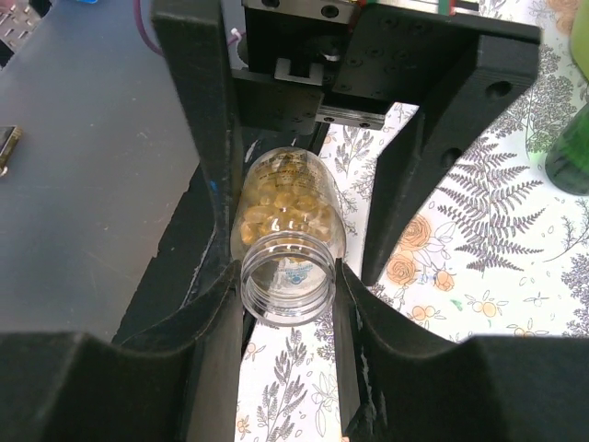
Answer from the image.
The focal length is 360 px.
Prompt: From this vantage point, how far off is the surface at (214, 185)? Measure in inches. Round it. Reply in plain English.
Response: Roughly 6 inches.

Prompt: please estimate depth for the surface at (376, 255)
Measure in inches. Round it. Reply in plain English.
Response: Maybe 7 inches.

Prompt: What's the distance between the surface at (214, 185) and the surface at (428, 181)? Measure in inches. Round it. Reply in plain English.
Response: It's about 4 inches.

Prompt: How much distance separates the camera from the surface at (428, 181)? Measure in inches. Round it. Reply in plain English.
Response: I'd estimate 6 inches.

